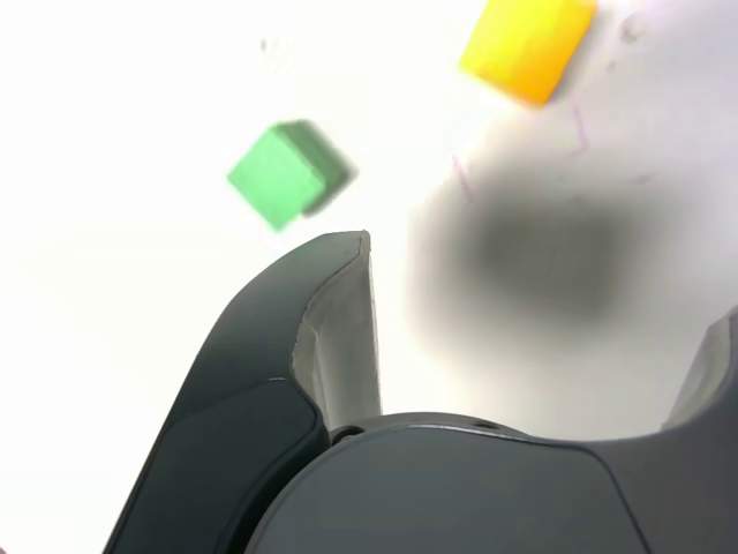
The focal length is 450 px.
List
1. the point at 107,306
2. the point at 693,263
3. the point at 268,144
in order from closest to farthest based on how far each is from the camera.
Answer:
the point at 268,144
the point at 693,263
the point at 107,306

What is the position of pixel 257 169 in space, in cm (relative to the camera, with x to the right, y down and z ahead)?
(-5.2, -5.3, 21.8)

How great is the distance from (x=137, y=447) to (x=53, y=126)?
0.253m

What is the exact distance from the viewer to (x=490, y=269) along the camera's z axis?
256 mm

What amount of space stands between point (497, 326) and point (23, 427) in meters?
0.408

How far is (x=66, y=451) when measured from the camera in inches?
15.40

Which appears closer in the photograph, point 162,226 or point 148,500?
point 148,500

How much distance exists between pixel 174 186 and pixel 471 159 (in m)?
0.176

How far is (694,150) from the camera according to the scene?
214 mm

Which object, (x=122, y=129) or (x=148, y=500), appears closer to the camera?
(x=148, y=500)

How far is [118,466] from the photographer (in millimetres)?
386

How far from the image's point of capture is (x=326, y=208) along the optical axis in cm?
26.0

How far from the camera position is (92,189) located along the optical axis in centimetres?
28.5

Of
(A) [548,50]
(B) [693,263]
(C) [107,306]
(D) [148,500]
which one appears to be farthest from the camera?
(C) [107,306]

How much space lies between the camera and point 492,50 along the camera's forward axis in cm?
17.8

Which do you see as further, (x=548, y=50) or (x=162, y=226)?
(x=162, y=226)

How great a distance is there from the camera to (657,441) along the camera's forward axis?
0.059 meters

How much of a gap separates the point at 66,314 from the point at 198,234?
0.136 meters

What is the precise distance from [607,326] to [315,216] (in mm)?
179

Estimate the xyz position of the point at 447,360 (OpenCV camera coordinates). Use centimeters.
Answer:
(5.2, 5.2, 28.4)

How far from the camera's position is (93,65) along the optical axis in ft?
0.833

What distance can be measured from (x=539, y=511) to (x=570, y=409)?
0.259 m

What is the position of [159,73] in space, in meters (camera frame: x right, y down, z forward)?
(-0.115, -0.114, 0.248)
